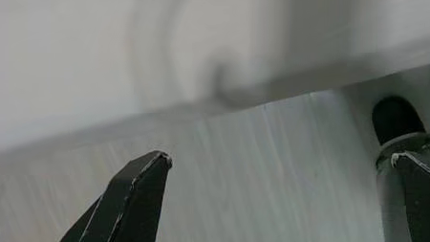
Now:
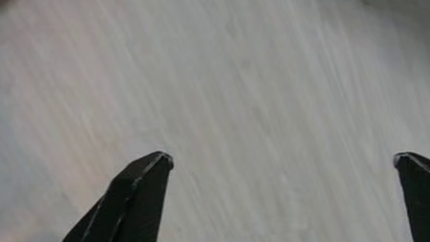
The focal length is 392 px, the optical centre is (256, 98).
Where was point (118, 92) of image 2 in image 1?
hidden
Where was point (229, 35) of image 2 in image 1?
[231, 192]
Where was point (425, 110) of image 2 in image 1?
out of view
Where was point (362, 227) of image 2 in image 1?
out of view
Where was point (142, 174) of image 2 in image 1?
on the gripper
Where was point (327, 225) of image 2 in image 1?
out of view
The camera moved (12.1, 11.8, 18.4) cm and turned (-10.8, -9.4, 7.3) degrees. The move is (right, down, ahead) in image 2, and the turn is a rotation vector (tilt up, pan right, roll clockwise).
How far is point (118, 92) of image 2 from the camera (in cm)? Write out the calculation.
In image 1: hidden, so can't triangulate
Depth ≈ 64.9 cm
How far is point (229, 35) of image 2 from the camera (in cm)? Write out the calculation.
In image 1: (231, 192)
Lens distortion: small
Without the rotation = (231, 192) rotated by (10.8, 9.4, -7.3) degrees = (303, 115)
Disparity in y = 115 - 35 = 80 px
Pixels from centre = 115 - 98 = 17 px
Depth = (focal length × move down - pixels from centre × move ahead) / disparity = (392 × 11.8 - 17 × 18.4) / 80 = (4625.6 - 312.8) / 80 = 4312.8 / 80 = 53.9 cm
